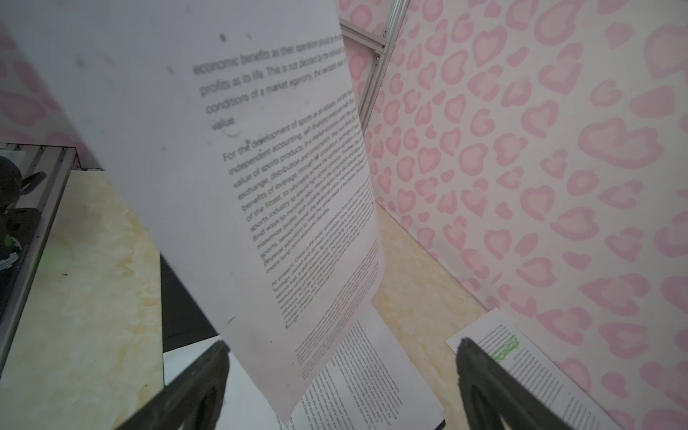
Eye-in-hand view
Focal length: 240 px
In this photo, does the spot at pixel (564,334) lie less than 24cm from the point the shot was taken from? No
For the spot at pixel (186,399) and the spot at pixel (386,73), whose distance to the camera is larger? spot at pixel (386,73)
Depth-wise, which is further back, the spot at pixel (415,169) or the spot at pixel (492,272)? spot at pixel (415,169)
How far away does the spot at pixel (570,84) sit from the point where this was shot in cm? 44.3
What distance is the spot at pixel (316,410) from the camera at in cm? 28.9
